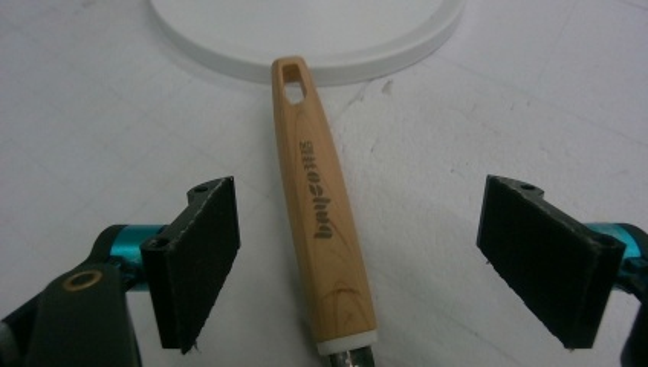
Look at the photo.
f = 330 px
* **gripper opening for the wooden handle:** 2.1 centimetres.
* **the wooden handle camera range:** 11.2 centimetres.
